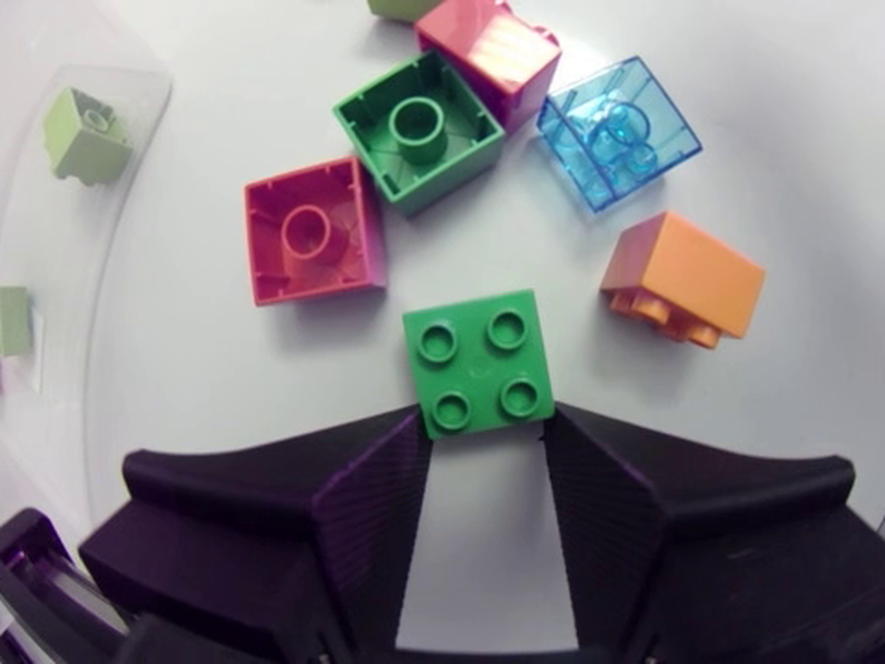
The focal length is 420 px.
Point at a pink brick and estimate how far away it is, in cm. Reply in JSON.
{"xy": [308, 229], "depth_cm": 9.9}
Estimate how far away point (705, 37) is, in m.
0.118
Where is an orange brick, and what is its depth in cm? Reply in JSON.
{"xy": [686, 279], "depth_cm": 8.7}
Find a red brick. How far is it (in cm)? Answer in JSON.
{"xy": [491, 52], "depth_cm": 8.6}
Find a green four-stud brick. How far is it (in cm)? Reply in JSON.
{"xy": [476, 362], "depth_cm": 9.8}
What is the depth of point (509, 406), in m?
0.096
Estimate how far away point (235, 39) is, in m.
0.112
